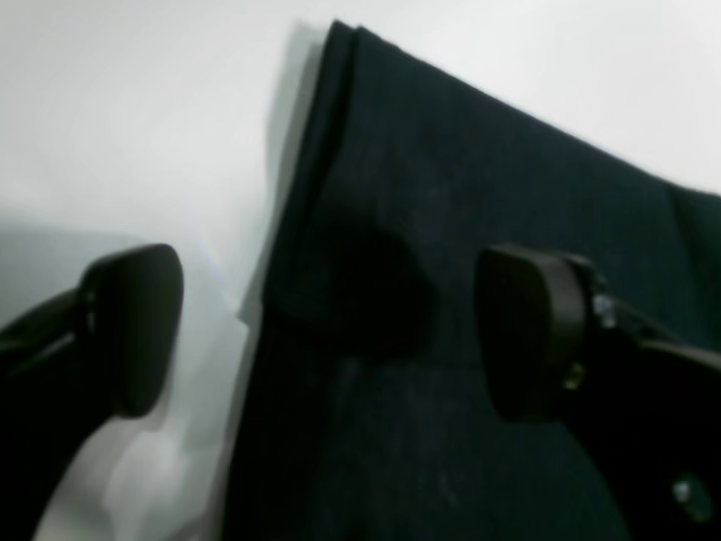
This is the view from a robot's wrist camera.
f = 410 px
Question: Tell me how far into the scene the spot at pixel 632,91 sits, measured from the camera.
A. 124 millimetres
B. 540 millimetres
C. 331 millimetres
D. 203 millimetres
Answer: D

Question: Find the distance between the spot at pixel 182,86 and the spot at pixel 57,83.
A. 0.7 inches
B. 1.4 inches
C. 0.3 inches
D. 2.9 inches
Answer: B

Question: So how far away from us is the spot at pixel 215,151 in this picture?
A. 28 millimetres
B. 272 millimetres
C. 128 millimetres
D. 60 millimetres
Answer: C

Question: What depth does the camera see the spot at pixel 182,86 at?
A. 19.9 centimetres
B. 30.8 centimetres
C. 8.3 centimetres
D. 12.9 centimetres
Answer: D

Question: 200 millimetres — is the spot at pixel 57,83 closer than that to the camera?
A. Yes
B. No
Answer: A

